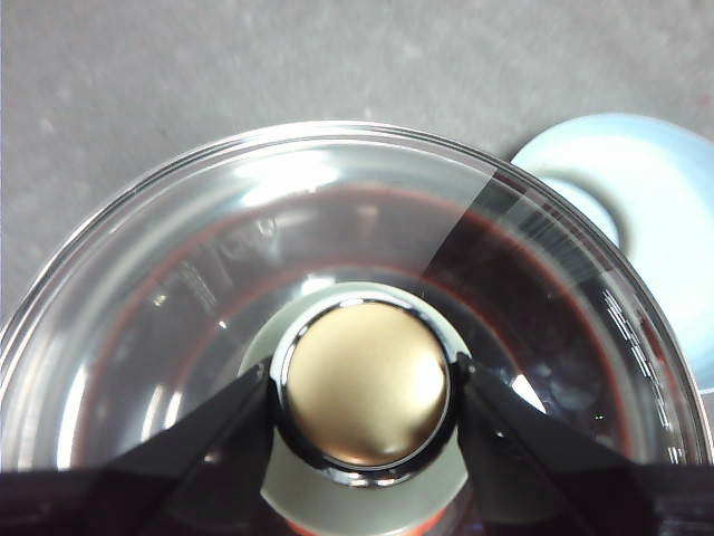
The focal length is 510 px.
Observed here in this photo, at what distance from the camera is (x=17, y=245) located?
0.351 m

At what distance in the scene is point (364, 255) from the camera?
0.693 feet

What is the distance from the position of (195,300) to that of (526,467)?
151 millimetres

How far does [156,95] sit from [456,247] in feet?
0.994

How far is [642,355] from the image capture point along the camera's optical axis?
18.2 cm

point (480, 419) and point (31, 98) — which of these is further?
point (31, 98)

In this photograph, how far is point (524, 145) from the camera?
0.391 meters

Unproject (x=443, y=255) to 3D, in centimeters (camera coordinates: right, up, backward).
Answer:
(3.2, 0.6, -20.9)

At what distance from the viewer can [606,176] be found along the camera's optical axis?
382 mm

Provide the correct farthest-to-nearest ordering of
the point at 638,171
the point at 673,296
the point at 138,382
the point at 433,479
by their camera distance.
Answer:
the point at 638,171, the point at 673,296, the point at 138,382, the point at 433,479

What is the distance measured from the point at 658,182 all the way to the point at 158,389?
36.8 cm

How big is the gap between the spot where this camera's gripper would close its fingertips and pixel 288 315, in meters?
0.028

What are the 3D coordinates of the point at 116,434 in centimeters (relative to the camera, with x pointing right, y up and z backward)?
(-9.2, -6.1, -18.8)

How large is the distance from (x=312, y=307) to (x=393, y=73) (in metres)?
0.341

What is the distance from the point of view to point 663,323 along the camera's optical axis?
0.180m

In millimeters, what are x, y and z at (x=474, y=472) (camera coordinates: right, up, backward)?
(23, -43, -108)

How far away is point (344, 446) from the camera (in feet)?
0.347

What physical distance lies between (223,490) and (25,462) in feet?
0.392

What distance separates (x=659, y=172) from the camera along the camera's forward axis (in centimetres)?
38.4

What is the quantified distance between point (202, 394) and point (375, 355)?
11.5cm

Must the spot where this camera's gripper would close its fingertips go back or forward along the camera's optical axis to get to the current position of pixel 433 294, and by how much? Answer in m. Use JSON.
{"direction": "forward", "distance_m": 0.079}

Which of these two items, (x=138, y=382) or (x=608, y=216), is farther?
(x=608, y=216)

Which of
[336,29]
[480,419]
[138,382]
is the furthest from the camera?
[336,29]

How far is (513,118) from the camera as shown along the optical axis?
0.400m

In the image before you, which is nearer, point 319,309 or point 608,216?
point 319,309

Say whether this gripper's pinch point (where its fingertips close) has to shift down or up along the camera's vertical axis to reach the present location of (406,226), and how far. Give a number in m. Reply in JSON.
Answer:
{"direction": "up", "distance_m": 0.044}

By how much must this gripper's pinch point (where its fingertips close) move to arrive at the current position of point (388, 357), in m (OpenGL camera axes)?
(0.005, 0.007, 0.019)
